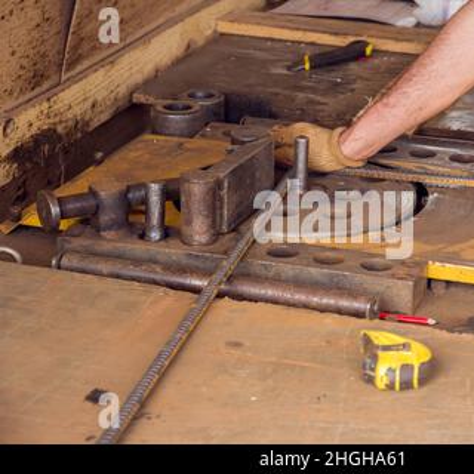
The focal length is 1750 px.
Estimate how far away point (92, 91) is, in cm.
245.4
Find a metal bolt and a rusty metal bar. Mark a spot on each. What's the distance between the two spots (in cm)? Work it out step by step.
Metal bolt: pixel (154, 211), depth: about 207.0 cm
Rusty metal bar: pixel (228, 288), depth: about 198.8 cm
Difference in the image plane: about 12.8 cm
Depth difference = 207.0 - 198.8 = 8.2 cm
Straight-line distance = sqrt(difference in the image plane^2 + depth difference^2) = sqrt(12.8^2 + 8.2^2) = 15.2 cm
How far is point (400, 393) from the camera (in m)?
1.787
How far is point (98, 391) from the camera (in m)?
1.786
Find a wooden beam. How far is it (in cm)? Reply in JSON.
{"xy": [326, 31], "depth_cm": 286.1}
